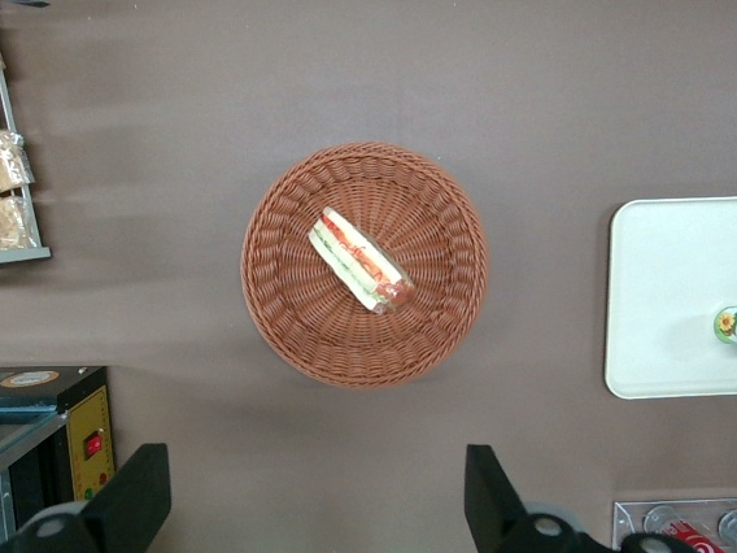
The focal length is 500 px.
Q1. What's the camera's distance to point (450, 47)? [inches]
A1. around 23.5 in

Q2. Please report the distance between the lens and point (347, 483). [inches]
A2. around 26.0 in

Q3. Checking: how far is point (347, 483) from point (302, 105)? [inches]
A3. around 19.0 in

